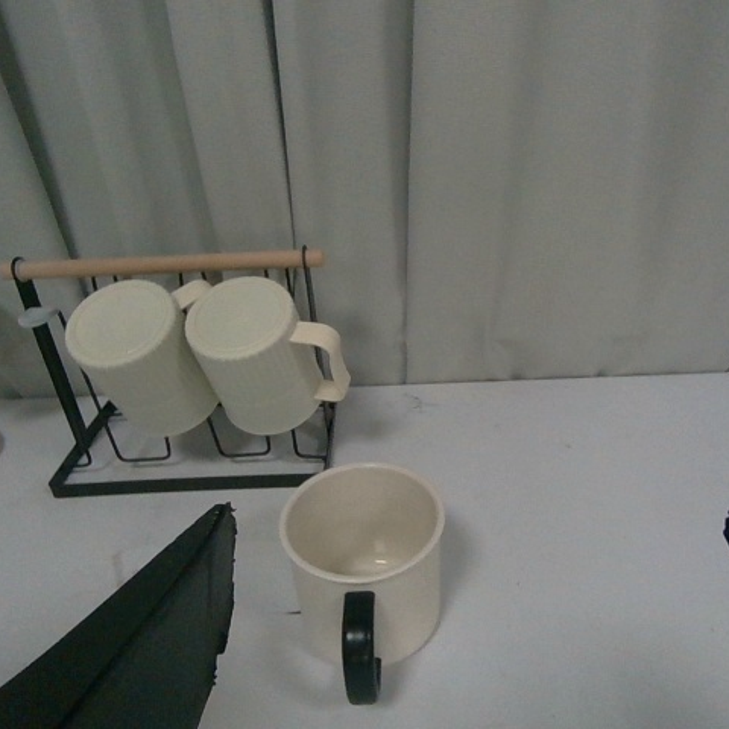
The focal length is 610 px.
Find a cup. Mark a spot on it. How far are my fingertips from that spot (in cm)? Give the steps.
Where the fingertips would meet: pixel (455, 507), depth ≈ 10.0 cm
Cup: pixel (362, 527), depth ≈ 40.6 cm
Ahead = object depth - fingertip depth = 40.6 - 10.0 = 30.6 cm
Right of the fingertips ≈ -3.8 cm
Down from the fingertips ≈ 8.2 cm
Total distance = sqrt(ahead^2 + right^2 + down^2) = sqrt(30.6^2 + (-3.8)^2 + 8.2^2) = 31.9 cm
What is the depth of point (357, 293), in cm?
55.5
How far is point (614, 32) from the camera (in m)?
0.436
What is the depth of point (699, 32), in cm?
43.8
